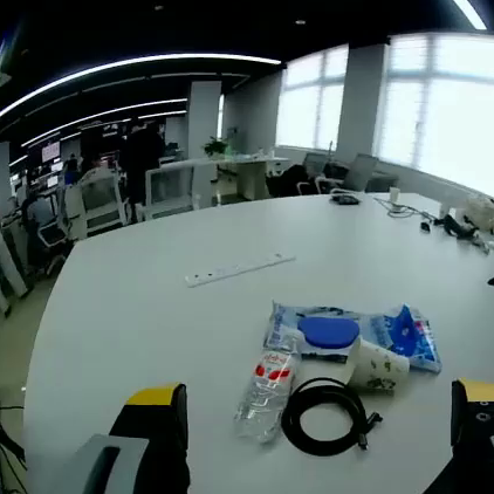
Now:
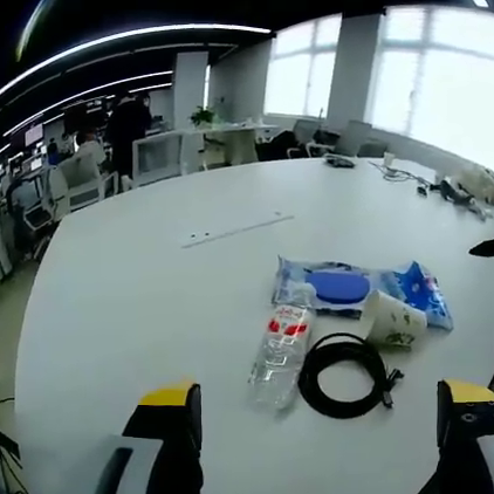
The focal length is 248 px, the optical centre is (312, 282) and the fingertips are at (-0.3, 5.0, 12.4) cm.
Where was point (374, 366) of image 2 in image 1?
[354, 409]
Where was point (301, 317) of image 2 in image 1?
[285, 363]
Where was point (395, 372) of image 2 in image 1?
[373, 416]
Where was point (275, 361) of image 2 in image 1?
[257, 402]
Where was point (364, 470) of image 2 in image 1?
out of view
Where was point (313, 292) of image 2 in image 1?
[301, 337]
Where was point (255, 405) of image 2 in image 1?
[240, 438]
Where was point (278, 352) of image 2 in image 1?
[261, 394]
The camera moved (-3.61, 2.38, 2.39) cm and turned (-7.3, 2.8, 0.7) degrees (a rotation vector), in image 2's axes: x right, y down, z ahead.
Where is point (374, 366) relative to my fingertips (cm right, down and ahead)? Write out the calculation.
In image 1: (354, 409)
Lens distortion: large, but it has little effect on this depth
With the camera's turn undone = (354, 409) rotated by (7.3, -2.8, -0.7) degrees = (341, 370)
Disparity in x = 341 − 374 = -33 px
Pixels from centre = 341 − 312 = 29 px
Depth = (focal length × move right − pixels from centre × move ahead) ÷ disparity = (248 × (-3.61) − 29 × 2.39) ÷ (-33) = (-895.28 − 69.31) ÷ (-33) = -964.59 ÷ (-33) = 29.2 cm
Right of the camera ≈ 7.7 cm
Down from the camera ≈ 10.6 cm
From the fingertips = (right, down, depth) − fingertips = (7.7, 10.6, 29.2) − (-0.3, 5.0, 12.4) = (8.0, 5.6, 16.8) cm
Between the fingers? no
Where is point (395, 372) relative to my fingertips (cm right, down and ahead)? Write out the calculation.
In image 1: (373, 416)
Lens distortion: large, but it has little effect on this depth
With the camera's turn undone = (373, 416) rotated by (7.3, -2.8, -0.7) degrees = (359, 376)
Disparity in x = 359 − 395 = -36 px
Pixels from centre = 359 − 312 = 47 px
Depth = (focal length × move right − pixels from centre × move ahead) ÷ disparity = (248 × (-3.61) − 47 × 2.39) ÷ (-36) = (-895.28 − 112.33) ÷ (-36) = -1007.61 ÷ (-36) = 28.0 cm
Right of the camera ≈ 10.2 cm
Down from the camera ≈ 11.2 cm
From the fingertips = (right, down, depth) − fingertips = (10.2, 11.2, 28.0) − (-0.3, 5.0, 12.4) = (10.5, 6.2, 15.6) cm
Between the fingers? no
